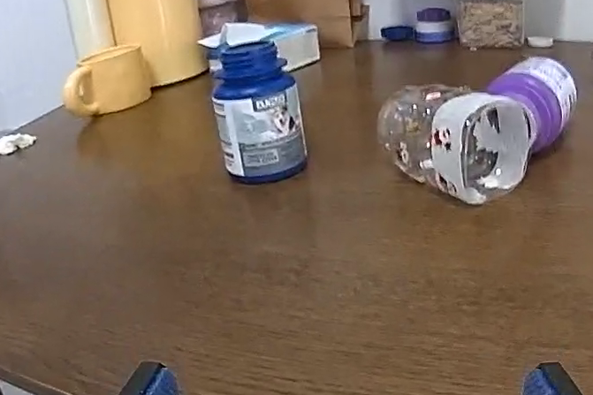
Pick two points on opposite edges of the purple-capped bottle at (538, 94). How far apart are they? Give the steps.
Actual size ≈ 6.3 cm
Opposite edges: (516, 63), (565, 132)
Size in pixels = sqrt((565 - 516)^2 + (132 - 63)^2) = 85 px
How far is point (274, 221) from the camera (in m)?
0.343
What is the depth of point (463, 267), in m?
0.277
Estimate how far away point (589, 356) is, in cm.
20.8
